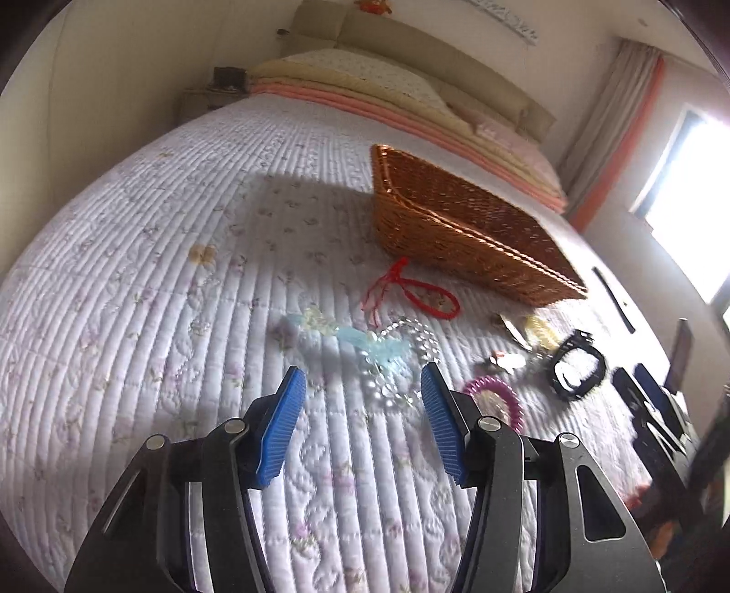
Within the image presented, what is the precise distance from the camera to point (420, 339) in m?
0.196

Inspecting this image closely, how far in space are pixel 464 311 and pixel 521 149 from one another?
138.2 centimetres

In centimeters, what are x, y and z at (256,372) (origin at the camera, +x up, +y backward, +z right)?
(-3.7, -13.5, -5.6)

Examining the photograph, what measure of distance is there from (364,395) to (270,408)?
2.83 inches

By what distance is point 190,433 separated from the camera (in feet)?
0.326

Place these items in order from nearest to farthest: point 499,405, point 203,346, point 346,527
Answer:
1. point 346,527
2. point 203,346
3. point 499,405

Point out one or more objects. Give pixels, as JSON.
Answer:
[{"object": "clear bead chain", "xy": [402, 360]}]

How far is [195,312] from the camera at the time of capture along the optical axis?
14.2 centimetres

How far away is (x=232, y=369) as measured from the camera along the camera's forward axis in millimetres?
130

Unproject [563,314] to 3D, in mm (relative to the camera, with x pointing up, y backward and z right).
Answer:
(-19, -333, 286)

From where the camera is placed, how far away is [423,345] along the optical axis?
0.630 ft

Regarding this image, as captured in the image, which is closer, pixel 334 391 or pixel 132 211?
pixel 334 391

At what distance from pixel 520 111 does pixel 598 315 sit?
1.740 metres

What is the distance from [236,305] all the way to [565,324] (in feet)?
1.271

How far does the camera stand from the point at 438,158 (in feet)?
2.541

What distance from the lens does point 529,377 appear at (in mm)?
214

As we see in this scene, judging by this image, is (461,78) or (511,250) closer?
(511,250)

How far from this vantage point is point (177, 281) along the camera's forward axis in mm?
150
